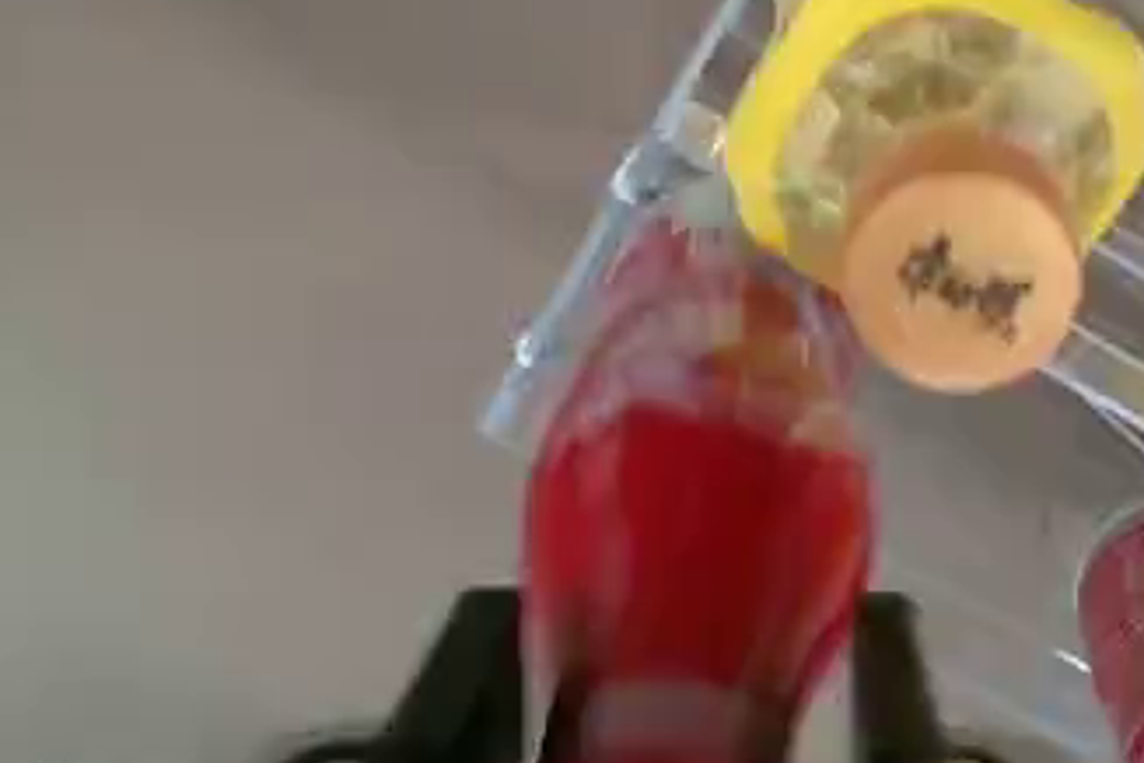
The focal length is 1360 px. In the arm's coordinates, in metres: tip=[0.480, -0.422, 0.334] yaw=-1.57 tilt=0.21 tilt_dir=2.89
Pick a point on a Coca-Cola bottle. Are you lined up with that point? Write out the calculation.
Coca-Cola bottle: pixel (690, 568)
Where the gripper would land: (689, 659)
Error right in the image ~ 0.002 m
Error up in the image ~ 0.017 m
Image right, in the arm's axes = (cos(yaw), sin(yaw)) = (cos(-1.57), sin(-1.57)) = (0.001, -1.000)
Image up, in the arm's axes = (-sin(yaw), cos(yaw)) = (1.000, 0.001)
Move = error right * image right + error up * image up = 0.002 * (0.001, -1.000) + 0.017 * (1.000, 0.001) = (0.017, -0.002) m
Target = tip + move = (0.480, -0.422) + (0.017, -0.002) = (0.497, -0.424) m
Length of the move = sqrt(0.017**2 + (-0.002)**2) = 0.017 m
Lined up (within 0.02 m)? 0.017 < 0.02, so yes
